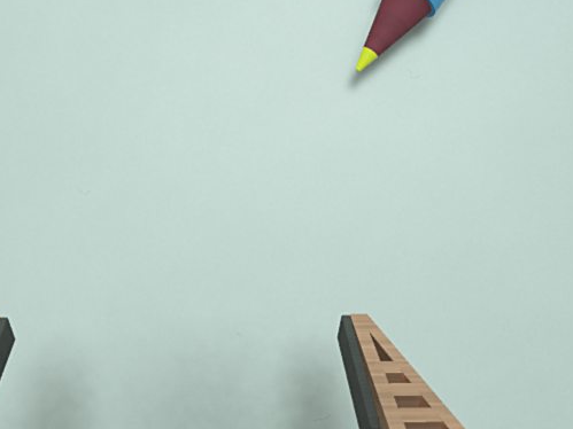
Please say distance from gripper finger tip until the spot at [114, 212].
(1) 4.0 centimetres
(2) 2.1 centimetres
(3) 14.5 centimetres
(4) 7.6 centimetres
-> 4
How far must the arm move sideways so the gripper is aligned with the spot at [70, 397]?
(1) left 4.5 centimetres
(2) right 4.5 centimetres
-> 1
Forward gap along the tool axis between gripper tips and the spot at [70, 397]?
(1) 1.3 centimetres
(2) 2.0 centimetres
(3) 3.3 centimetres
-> 3
